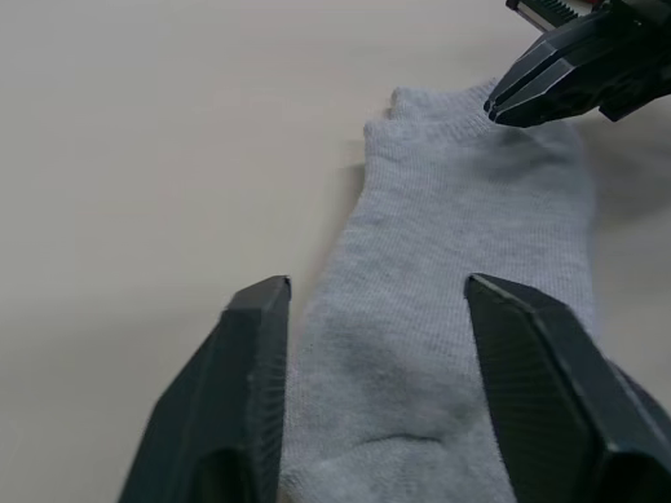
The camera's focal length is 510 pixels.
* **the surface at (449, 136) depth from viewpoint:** 22 cm
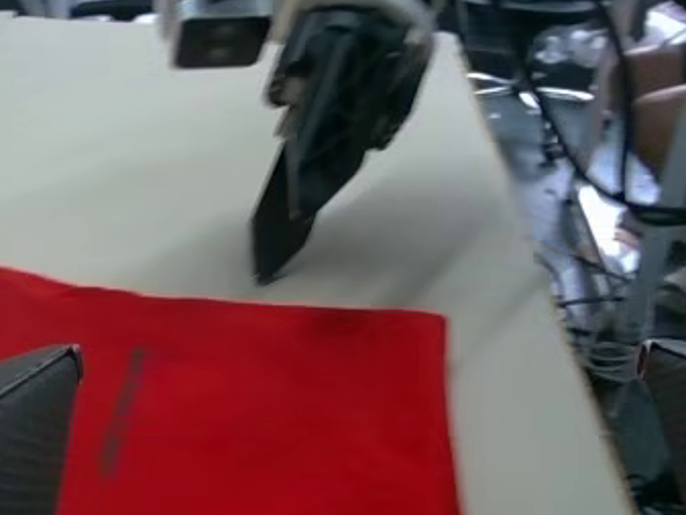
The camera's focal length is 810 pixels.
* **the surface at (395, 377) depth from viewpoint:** 29 cm
